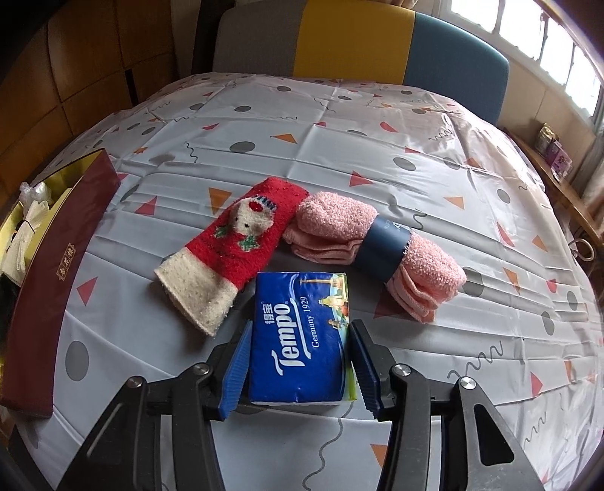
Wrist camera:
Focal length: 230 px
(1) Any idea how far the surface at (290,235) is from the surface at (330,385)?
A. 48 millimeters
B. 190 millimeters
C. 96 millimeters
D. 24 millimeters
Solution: C. 96 millimeters
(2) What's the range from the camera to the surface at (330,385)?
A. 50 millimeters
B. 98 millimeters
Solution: B. 98 millimeters
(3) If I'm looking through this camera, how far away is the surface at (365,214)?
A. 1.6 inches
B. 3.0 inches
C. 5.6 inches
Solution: C. 5.6 inches
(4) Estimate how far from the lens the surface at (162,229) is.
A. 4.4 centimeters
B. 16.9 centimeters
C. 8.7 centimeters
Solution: B. 16.9 centimeters
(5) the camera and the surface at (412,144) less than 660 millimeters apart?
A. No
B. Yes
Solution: B. Yes
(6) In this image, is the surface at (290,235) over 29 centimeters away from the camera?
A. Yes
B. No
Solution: B. No
